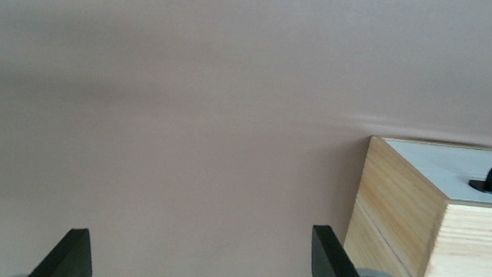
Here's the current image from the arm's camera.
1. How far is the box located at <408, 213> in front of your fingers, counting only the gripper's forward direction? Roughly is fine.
31 centimeters
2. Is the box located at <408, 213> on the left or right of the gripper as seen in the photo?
Right
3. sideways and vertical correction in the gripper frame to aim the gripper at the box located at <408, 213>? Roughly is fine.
Right: 24 centimeters / down: 12 centimeters
